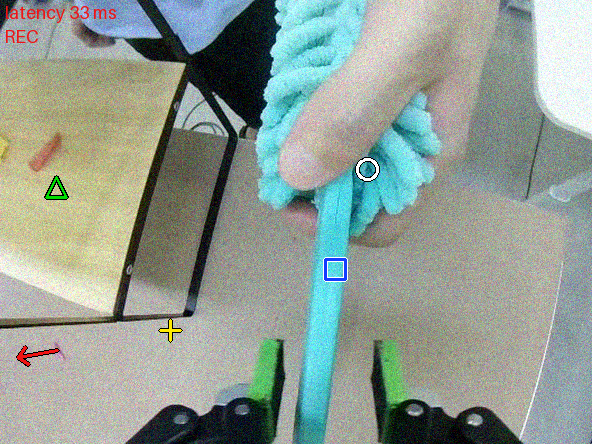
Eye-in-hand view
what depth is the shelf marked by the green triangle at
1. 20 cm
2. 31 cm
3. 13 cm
2

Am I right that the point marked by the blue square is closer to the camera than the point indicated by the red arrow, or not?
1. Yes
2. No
1

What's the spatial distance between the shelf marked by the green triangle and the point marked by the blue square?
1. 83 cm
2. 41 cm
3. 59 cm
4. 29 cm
4

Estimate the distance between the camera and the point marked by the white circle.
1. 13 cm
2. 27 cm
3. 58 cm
1

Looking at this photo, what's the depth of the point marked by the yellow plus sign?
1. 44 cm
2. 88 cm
1

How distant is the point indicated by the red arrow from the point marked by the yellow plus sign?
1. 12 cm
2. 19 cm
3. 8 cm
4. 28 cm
4

